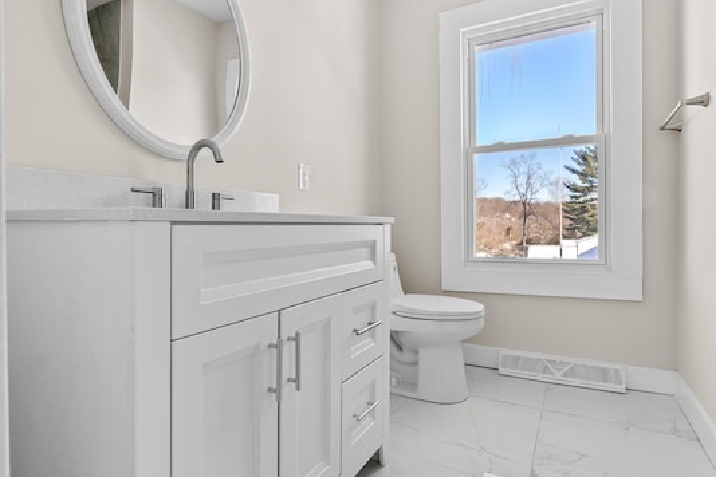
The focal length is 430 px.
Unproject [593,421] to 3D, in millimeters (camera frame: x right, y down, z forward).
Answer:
(952, 738, 1707)

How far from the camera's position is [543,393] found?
6.57 feet

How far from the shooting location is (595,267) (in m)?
2.10

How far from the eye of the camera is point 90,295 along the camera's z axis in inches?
27.5

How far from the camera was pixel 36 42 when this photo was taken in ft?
3.48

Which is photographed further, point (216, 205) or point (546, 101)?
point (546, 101)

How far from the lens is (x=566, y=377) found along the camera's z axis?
212 cm

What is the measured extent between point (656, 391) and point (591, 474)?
0.88 meters

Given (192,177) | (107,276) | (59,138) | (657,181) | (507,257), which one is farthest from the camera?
(507,257)

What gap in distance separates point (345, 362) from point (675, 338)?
168cm

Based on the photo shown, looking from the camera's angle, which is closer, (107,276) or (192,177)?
(107,276)

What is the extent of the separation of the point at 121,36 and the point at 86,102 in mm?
217

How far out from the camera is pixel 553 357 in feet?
7.16

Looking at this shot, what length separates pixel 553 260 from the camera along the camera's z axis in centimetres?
221

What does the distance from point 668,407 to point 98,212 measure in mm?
2200

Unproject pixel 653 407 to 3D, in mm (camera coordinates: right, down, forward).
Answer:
(1278, 731, 1807)

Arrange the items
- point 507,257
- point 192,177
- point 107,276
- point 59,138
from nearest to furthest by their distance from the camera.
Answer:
point 107,276
point 59,138
point 192,177
point 507,257

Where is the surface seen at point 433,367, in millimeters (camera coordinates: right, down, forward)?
(346, 584, 1954)

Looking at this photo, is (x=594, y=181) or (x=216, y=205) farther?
(x=594, y=181)

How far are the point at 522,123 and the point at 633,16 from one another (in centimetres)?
68

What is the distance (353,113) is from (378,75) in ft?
1.42

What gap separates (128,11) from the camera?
1.24 meters

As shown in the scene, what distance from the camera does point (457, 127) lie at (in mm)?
2384
